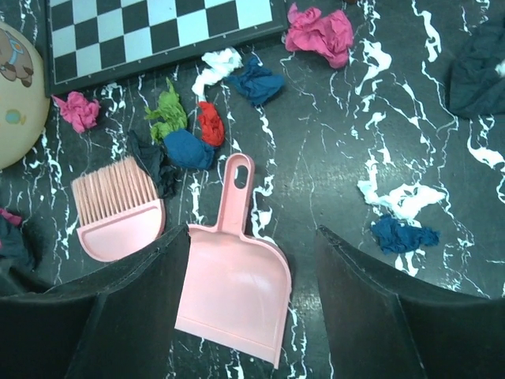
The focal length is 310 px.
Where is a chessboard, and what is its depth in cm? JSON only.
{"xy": [158, 35], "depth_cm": 35.6}
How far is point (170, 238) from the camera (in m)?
0.12
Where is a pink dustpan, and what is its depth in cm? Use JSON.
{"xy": [233, 296], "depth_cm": 33.0}
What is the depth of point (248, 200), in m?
0.30
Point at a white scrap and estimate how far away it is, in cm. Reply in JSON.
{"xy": [398, 198], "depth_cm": 29.5}
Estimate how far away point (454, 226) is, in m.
0.28
